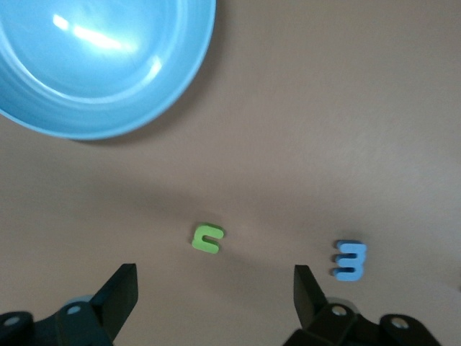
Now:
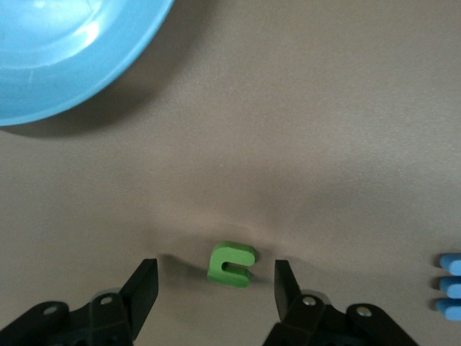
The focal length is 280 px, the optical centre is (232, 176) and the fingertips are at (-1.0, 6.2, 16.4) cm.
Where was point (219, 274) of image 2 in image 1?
[200, 242]
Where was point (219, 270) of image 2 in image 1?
[200, 240]
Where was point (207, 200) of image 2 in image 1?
[196, 195]
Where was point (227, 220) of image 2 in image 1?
[208, 209]
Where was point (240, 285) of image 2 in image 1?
[212, 251]
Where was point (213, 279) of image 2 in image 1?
[195, 245]
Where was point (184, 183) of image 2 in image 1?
[182, 183]
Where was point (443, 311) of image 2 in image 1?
[335, 275]
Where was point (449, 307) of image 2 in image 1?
[339, 272]
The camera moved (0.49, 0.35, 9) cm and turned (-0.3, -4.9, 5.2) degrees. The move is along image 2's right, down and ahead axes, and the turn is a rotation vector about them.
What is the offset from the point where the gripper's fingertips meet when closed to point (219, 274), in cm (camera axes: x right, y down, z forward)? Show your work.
Match in image 1: (200, 242)
Lens distortion: small
With the camera's turn undone = (200, 242) rotated by (0.3, 4.9, -5.2) degrees = (230, 242)
Parallax in y = 242 - 274 = -32 px
Pixels from centre = 242 - 176 = 66 px
Depth = (focal length * move down - pixels from centre * move ahead) / parallax = (280 * 0.35 - 66 * 9) / (-32) = (98 - 594) / (-32) = -496 / (-32) = 15.5 cm
Right of the camera = (x - centre x) * depth / focal length = (219 - 232) * 15.5 / 280 = -0.7 cm
Down from the camera = (y - centre y) * depth / focal length = (274 - 176) * 15.5 / 280 = 5.4 cm
From the fingertips = (right, down, depth) - fingertips = (-0.7, 5.4, 15.5) - (-1.0, 6.2, 16.4) = (0.3, -0.8, -0.9) cm
Between the fingers? yes
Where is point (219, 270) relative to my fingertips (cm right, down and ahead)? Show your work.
Match in image 1: (200, 240)
Lens distortion: small
With the camera's turn undone = (200, 240) rotated by (0.3, 4.9, -5.2) degrees = (230, 240)
Parallax in y = 240 - 270 = -30 px
Pixels from centre = 240 - 176 = 64 px
Depth = (focal length * move down - pixels from centre * move ahead) / parallax = (280 * 0.35 - 64 * 9) / (-30) = (98 - 576) / (-30) = -478 / (-30) = 15.9 cm
Right of the camera = (x - centre x) * depth / focal length = (219 - 232) * 15.9 / 280 = -0.7 cm
Down from the camera = (y - centre y) * depth / focal length = (270 - 176) * 15.9 / 280 = 5.3 cm
From the fingertips = (right, down, depth) - fingertips = (-0.7, 5.3, 15.9) - (-1.0, 6.2, 16.4) = (0.3, -0.9, -0.5) cm
Between the fingers? yes
